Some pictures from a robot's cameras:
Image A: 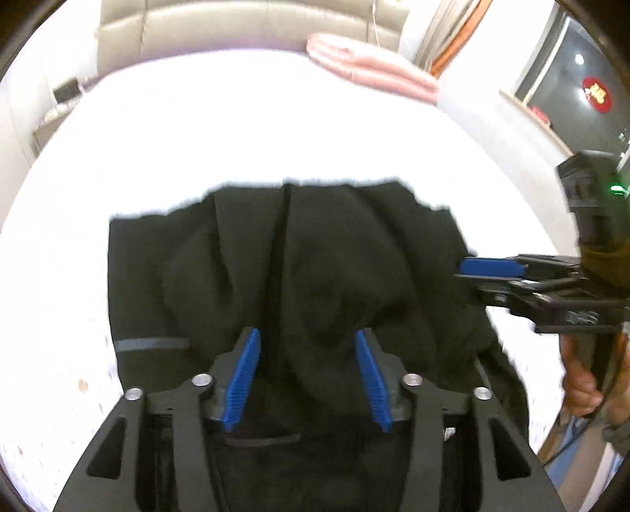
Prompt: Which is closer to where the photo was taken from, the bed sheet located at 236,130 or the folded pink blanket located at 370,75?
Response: the bed sheet

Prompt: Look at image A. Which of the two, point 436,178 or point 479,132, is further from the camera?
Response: point 479,132

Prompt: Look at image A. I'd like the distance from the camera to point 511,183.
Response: 83.7 cm

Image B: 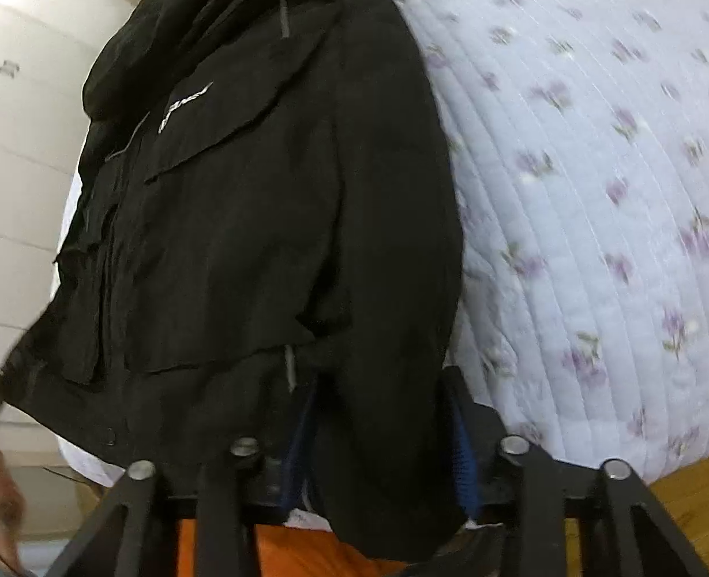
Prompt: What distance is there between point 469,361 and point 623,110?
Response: 12.5 cm

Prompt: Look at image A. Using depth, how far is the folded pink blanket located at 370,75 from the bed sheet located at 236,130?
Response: 83.1 cm

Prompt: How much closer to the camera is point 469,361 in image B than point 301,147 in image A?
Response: 32.9 cm

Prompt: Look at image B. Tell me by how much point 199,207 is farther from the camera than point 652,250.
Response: 10.5 cm

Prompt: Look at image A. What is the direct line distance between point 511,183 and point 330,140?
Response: 101.3 cm

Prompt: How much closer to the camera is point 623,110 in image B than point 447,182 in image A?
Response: 45.3 cm

